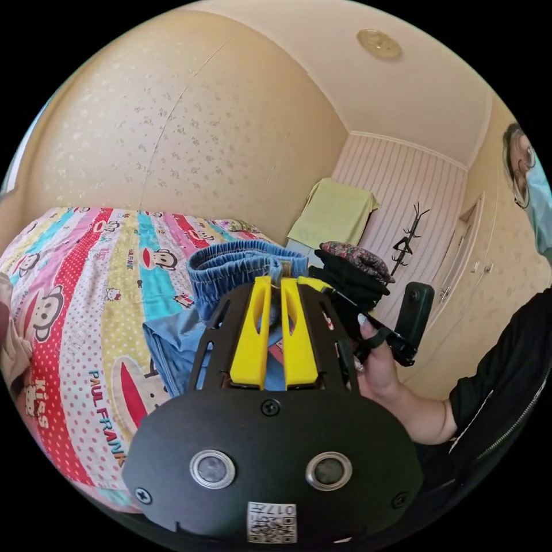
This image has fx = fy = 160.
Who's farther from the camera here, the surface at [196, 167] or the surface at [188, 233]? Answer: the surface at [196, 167]
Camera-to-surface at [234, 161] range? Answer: ~1.64 metres
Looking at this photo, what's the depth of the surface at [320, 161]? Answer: ~2.58 metres
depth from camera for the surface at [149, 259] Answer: ~0.63 metres
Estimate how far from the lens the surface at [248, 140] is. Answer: ~1.56 metres
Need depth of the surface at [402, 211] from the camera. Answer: ~2.27 metres
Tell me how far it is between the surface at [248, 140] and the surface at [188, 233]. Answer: ~1.49 metres
